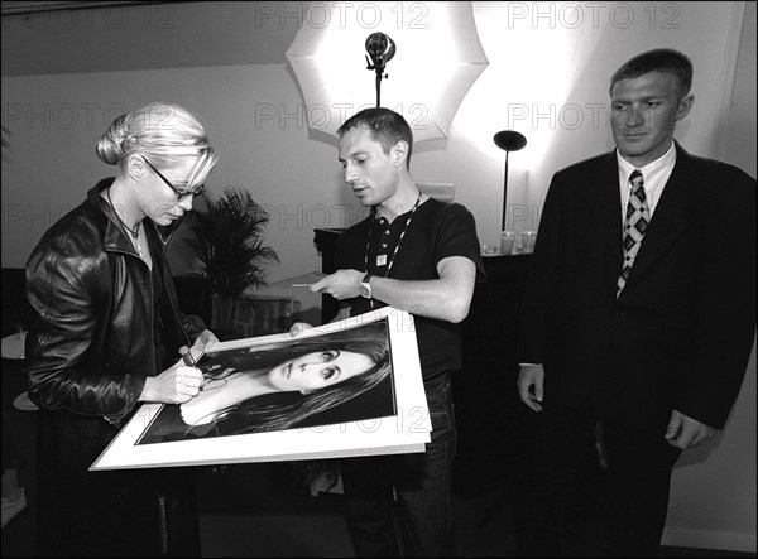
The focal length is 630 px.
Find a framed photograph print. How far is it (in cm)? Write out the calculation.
Location: (289, 399)
Opposite edges: (92, 464), (418, 369)
Apparent size = sqrt((418 - 92)^2 + (464 - 369)^2) = 340 px
Actual size ≈ 84.7 cm
Distance from the camera = focal length * actual size / apparent size = 630 * 84.7 / 340 = 156.9 cm
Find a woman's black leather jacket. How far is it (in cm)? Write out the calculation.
Location: (97, 312)
Opposite edges: (92, 413), (105, 181)
Apparent size = sqrt((105 - 92)^2 + (413 - 181)^2) = 232 px
Actual size ≈ 58.0 cm
Distance from the camera = focal length * actual size / apparent size = 630 * 58.0 / 232 = 157.5 cm
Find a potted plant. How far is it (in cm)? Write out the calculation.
Location: (230, 251)
Opposite edges: (225, 333), (234, 187)
Apparent size = sqrt((234 - 225)^2 + (333 - 187)^2) = 146 px
Actual size ≈ 45.4 cm
Distance from the camera = focal length * actual size / apparent size = 630 * 45.4 / 146 = 195.9 cm
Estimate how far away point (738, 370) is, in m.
1.681
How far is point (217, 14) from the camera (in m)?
1.966
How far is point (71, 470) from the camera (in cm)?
178.5
